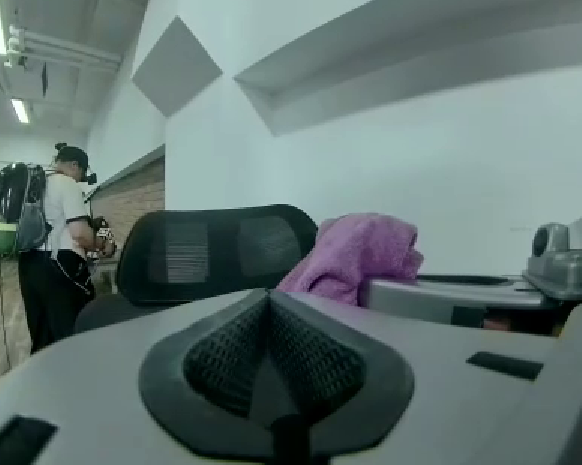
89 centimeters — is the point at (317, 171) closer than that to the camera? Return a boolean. true
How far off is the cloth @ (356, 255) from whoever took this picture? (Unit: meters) 0.151 meters
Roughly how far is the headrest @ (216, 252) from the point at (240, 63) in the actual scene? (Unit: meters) 0.518 meters
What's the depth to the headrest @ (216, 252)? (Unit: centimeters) 43.0 centimeters
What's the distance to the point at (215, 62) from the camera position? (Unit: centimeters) 49.1 centimeters
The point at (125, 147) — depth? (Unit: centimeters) 142.4 centimeters
